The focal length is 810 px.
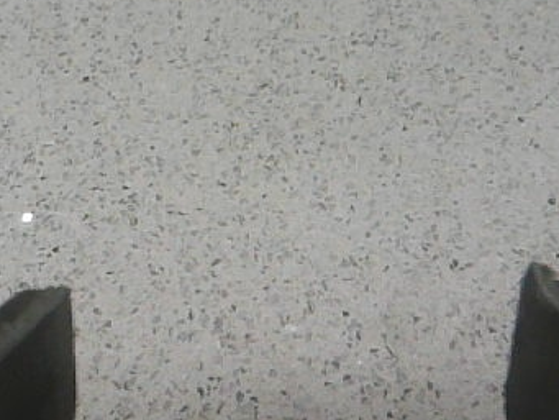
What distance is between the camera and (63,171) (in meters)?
0.286

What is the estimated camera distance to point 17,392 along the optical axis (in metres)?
0.097

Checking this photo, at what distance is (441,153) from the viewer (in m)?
0.282

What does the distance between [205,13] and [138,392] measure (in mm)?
149

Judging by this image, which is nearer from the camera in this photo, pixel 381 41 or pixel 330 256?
pixel 330 256

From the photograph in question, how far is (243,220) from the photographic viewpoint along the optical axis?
0.900 ft

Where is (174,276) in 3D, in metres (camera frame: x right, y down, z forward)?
(-0.034, 0.022, 0.266)

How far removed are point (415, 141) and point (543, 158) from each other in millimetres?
44

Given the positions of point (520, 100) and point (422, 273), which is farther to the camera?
point (520, 100)

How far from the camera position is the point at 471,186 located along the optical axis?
0.905 feet

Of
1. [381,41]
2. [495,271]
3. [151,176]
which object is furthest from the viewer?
[381,41]

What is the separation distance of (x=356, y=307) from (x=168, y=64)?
11.9cm

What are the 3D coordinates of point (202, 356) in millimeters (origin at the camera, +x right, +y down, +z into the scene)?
(-24, 45, 253)

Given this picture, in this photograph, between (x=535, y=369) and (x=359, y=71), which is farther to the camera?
(x=359, y=71)

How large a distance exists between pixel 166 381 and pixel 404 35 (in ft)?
0.510

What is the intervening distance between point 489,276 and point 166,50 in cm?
14.7

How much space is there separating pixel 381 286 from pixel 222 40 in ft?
0.382

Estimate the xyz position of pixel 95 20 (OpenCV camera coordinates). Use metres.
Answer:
(-0.073, -0.075, 0.318)

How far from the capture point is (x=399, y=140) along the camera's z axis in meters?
0.286

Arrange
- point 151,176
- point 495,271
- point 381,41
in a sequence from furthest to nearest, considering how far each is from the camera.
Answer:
point 381,41 → point 151,176 → point 495,271

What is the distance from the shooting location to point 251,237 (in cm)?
27.1

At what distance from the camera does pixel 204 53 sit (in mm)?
308

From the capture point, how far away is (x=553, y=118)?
0.287 metres
